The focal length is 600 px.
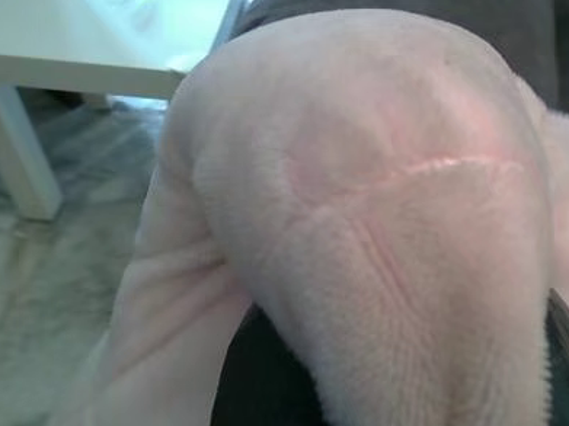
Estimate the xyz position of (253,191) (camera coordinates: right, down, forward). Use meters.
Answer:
(-0.003, -0.003, 0.065)

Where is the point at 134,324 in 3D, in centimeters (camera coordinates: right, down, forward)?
(-3.0, 2.2, 12.2)

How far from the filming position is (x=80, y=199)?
1.060 m

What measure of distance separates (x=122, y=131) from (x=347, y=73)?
45.90 inches

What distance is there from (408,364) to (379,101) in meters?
0.027

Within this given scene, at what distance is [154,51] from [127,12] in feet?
0.343

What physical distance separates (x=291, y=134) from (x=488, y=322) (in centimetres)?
2.8

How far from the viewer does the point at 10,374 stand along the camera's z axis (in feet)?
2.926

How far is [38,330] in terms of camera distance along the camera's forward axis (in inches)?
36.18

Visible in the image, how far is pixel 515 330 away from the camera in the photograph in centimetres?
5.6

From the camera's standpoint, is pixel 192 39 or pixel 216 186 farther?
pixel 192 39

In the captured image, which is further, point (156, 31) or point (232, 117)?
point (156, 31)

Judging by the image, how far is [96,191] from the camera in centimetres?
107.6

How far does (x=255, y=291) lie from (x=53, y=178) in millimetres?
1007

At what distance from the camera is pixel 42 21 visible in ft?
2.587

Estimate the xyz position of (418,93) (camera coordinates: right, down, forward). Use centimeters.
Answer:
(1.5, -1.3, 6.2)

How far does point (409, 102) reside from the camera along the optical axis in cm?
6.2

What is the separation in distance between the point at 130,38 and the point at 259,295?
0.762 metres

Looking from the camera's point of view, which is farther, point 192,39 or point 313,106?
point 192,39

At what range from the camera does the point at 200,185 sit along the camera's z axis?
76mm

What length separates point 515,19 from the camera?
0.459 meters
